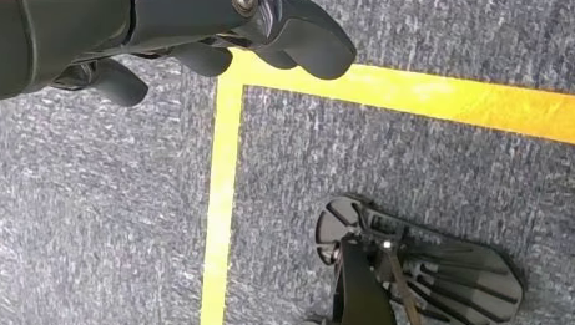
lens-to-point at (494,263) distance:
47.0 cm
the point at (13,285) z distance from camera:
85.7 cm
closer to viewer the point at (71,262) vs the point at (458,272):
The point at (458,272)
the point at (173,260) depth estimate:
65.1 cm
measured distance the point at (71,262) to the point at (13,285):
18.9 cm
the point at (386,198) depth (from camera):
51.6 cm
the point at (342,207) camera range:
52.7 cm
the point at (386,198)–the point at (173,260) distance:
27.9 cm
